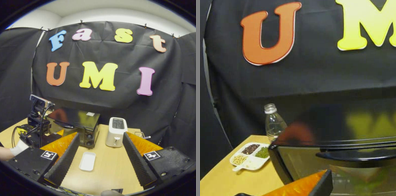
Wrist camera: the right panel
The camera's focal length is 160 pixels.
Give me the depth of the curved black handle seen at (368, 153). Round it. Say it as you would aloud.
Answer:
sixteen centimetres
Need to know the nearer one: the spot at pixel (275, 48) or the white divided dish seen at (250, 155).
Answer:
the white divided dish seen at (250, 155)
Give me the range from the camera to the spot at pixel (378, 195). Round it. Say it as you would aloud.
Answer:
twenty centimetres
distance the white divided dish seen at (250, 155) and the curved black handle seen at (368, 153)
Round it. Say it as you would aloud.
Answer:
forty-five centimetres
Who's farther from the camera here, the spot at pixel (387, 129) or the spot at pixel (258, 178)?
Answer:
the spot at pixel (258, 178)
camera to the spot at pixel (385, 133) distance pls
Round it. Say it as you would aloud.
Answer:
eighteen centimetres
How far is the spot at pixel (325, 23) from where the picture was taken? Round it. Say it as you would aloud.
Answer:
fifty-five centimetres
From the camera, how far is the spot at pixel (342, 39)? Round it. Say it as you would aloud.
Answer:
fifty-four centimetres
